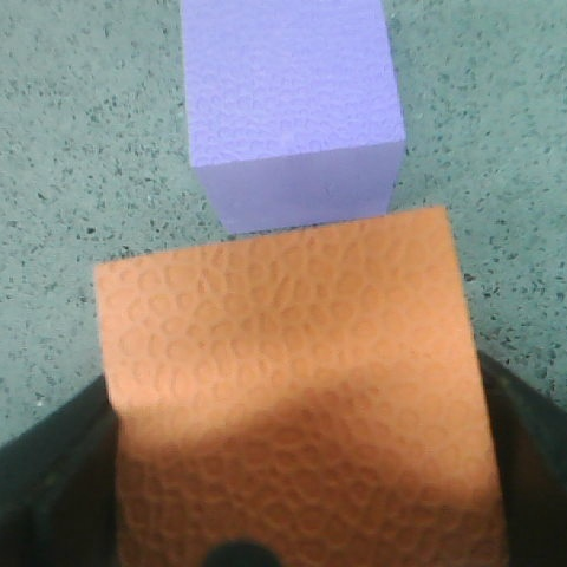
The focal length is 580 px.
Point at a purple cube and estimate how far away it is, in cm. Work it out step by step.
Position in the image: (297, 136)
Edge pixels: (188, 118), (398, 102)
Size in the image = √((398 − 188)² + (118 − 102)²) = 211 px
Actual size ≈ 6.0 cm
Depth = focal length × actual size / size in the image = 580 × 6.0 / 211 = 16.5 cm
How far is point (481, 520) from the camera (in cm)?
8.8
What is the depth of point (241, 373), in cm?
9.1
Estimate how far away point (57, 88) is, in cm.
24.3
